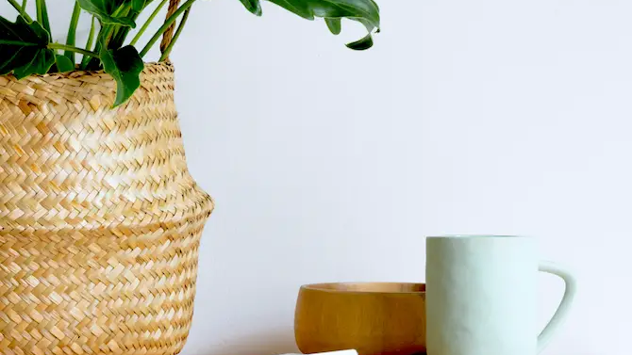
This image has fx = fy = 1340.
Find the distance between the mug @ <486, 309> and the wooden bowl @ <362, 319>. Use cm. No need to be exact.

12 cm

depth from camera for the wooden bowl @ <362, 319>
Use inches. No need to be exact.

43 in

